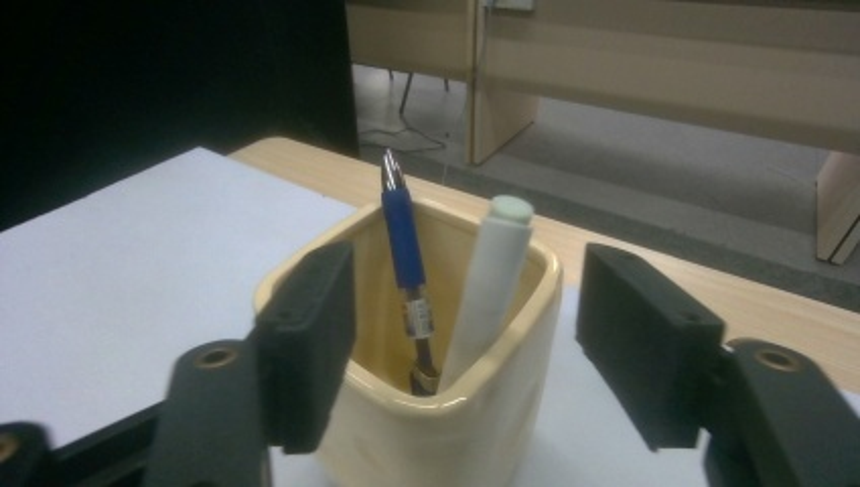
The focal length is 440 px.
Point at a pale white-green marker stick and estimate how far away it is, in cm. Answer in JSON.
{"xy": [487, 291], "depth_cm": 12.2}
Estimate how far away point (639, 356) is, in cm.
7.6
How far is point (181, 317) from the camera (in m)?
0.286
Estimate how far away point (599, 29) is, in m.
1.272
